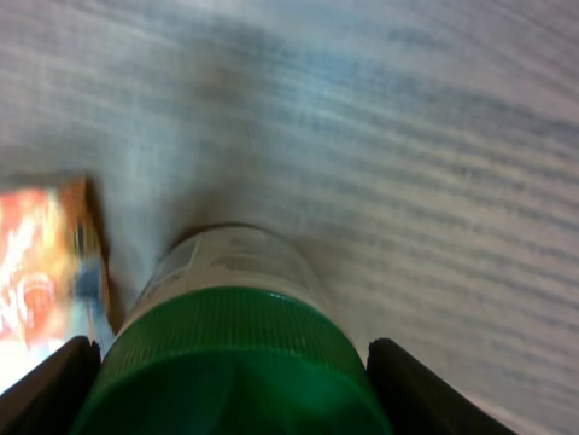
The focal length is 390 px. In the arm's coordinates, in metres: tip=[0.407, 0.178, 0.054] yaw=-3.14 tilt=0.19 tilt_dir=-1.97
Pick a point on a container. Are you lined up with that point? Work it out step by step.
Container: at (232, 361)
Spot straight below the gripper: (233, 267)
Error right in the picture ≈ -0.004 m
Error up in the picture ≈ 0.019 m (measured parallel to the ground, though from here the point appears below the landing spot)
Picture right, in the arm's axes = (cos(yaw), sin(yaw)) = (cos(-3.14), sin(-3.14)) = (-1.000, -0.002)
Picture up, in the arm's axes = (-sin(yaw), cos(yaw)) = (0.002, -1.000)
Move = error right × picture right + error up × picture up = -0.004 × (-1.000, -0.002) + 0.019 × (0.002, -1.000) = (0.004, -0.019) m
Target = tip + move = (0.407, 0.178) + (0.004, -0.019) = (0.411, 0.159) m
Distance to move = √(0.004² + (-0.019)²) = 0.019 m
Lined up (within 0.02 m)? 0.019 < 0.02, so yes
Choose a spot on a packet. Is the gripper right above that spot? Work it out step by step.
Packet: at (1, 248)
Spot straight below the gripper: (233, 267)
Error right in the picture ≈ -0.071 m
Error up in the picture ≈ 0.019 m
Picture right, in the arm's axes = (cos(yaw), sin(yaw)) = (cos(-3.14), sin(-3.14)) = (-1.000, -0.002)
Picture up, in the arm's axes = (-sin(yaw), cos(yaw)) = (0.002, -1.000)
Move = error right × picture right + error up × picture up = -0.071 × (-1.000, -0.002) + 0.019 × (0.002, -1.000) = (0.071, -0.019) m
Target = tip + move = (0.407, 0.178) + (0.071, -0.019) = (0.478, 0.159) m
Distance to move = √(0.071² + (-0.019)²) = 0.073 m
Lined up (within 0.02 m)? 0.073 ≥ 0.02, so no
